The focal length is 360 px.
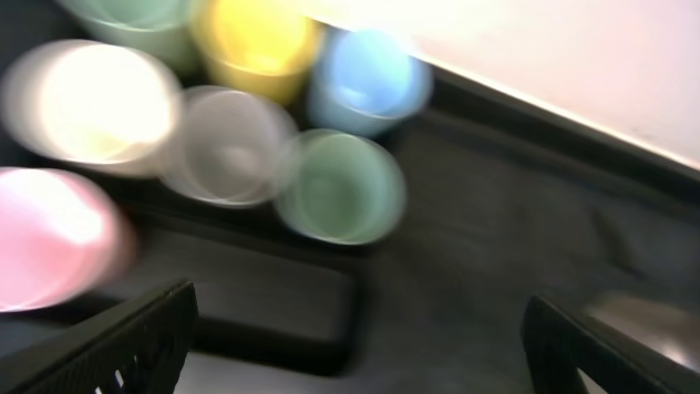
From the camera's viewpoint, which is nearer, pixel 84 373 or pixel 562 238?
pixel 84 373

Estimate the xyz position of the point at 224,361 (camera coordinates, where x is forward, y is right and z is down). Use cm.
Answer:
(27.2, -9.7, 12.7)

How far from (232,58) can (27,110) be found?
12.1cm

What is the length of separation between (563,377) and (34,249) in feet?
0.823

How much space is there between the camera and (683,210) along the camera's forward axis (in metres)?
0.447

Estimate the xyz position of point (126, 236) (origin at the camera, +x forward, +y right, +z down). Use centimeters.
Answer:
(26.9, -17.1, 3.0)

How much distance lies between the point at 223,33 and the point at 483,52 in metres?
0.201

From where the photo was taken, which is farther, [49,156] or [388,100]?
[388,100]

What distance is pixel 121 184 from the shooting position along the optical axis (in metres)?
0.272

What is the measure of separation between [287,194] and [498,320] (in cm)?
25.6

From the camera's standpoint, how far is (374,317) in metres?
0.317

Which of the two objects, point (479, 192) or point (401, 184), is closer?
point (401, 184)

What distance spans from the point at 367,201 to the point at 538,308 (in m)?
0.173

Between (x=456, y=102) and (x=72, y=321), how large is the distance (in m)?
0.358

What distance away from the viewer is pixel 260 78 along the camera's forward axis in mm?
241

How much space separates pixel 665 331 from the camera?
41.4 centimetres

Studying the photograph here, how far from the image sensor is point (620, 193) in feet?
1.425

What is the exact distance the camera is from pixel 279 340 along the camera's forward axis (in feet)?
0.943

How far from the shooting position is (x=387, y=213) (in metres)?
0.246

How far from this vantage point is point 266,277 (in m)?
0.295

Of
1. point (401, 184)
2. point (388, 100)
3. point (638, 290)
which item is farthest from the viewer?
point (638, 290)

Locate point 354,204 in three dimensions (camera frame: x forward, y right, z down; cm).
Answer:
(25.7, 0.3, 0.5)

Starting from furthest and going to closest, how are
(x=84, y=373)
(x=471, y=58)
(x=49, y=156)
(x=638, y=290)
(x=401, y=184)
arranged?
(x=638, y=290) → (x=401, y=184) → (x=471, y=58) → (x=49, y=156) → (x=84, y=373)
